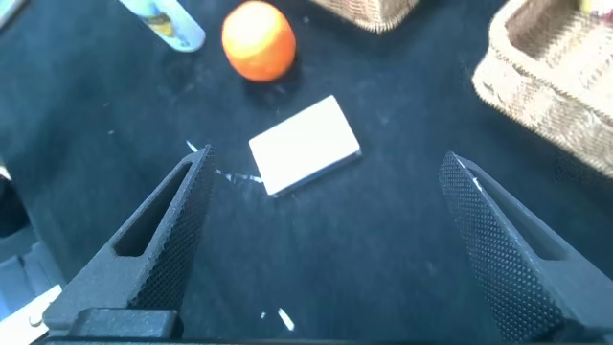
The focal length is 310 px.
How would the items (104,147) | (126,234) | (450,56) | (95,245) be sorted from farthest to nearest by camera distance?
(104,147)
(95,245)
(450,56)
(126,234)

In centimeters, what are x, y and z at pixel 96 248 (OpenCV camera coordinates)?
(-24.7, 8.7, 36.6)

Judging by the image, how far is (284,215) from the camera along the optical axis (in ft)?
1.01

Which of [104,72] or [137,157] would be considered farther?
[104,72]

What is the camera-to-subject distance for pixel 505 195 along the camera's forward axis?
0.10 meters

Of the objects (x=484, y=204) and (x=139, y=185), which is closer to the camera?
(x=484, y=204)

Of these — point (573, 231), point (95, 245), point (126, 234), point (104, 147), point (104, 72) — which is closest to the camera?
point (126, 234)

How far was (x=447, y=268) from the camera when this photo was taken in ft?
0.83

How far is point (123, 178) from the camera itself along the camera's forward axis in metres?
0.38

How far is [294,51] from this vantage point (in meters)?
0.33

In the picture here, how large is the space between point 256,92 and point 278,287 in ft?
0.69

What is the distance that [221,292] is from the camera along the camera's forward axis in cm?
30.7

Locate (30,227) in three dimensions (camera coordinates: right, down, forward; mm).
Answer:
(-379, 72, 426)

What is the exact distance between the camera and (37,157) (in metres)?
0.44

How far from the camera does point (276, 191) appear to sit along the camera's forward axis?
0.979 feet

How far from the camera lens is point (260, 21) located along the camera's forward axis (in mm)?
292

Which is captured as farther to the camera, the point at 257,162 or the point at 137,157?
the point at 137,157

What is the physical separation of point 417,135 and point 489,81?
7.2cm

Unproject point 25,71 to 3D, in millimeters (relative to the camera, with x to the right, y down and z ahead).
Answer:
(-448, -167, 494)

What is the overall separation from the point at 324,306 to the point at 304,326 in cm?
2.6

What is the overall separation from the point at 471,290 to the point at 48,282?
486 mm

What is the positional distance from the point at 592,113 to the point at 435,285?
0.16 meters

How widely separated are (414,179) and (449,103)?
0.08 metres
